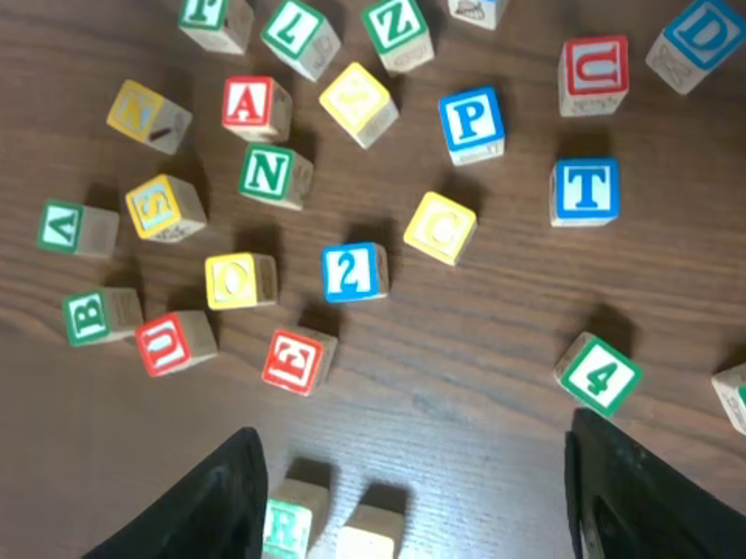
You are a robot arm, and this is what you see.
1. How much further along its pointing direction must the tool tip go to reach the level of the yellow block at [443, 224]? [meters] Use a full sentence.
The approach-axis offset between the TCP and the yellow block at [443, 224] is 0.180 meters.
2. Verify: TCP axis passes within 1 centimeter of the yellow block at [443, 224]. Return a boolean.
false
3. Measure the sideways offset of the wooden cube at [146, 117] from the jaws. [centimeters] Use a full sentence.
The sideways correction needed to align the end effector with the wooden cube at [146, 117] is 15.4 centimeters left.
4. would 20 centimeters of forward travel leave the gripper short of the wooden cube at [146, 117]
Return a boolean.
true
